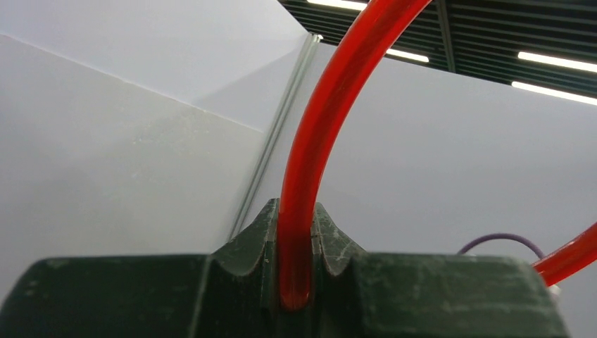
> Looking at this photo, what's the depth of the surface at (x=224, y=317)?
4.6 cm.
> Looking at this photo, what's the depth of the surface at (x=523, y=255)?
68.8 cm.
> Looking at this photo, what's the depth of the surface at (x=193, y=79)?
74.2 cm.
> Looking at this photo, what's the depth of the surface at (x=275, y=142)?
105.3 cm.
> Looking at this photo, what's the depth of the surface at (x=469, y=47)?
301.1 cm.
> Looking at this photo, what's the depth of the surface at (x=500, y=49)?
283.9 cm.
